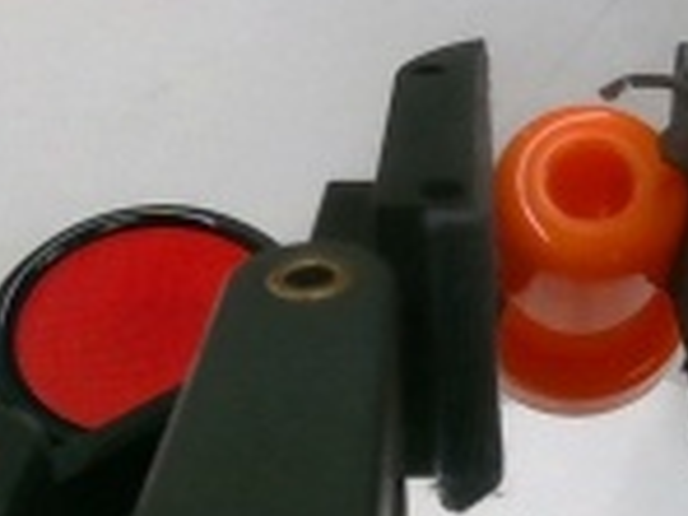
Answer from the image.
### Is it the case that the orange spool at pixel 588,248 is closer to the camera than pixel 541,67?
yes

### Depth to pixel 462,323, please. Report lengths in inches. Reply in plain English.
Pixel 462,323 lies at roughly 3.1 in from the camera.

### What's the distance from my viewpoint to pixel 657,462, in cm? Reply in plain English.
The camera sees pixel 657,462 at a depth of 21.8 cm.

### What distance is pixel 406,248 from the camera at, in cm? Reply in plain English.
Pixel 406,248 lies at roughly 7.8 cm from the camera.

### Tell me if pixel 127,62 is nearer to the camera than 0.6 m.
yes

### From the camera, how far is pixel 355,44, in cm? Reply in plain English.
The camera is separated from pixel 355,44 by 31.2 cm.

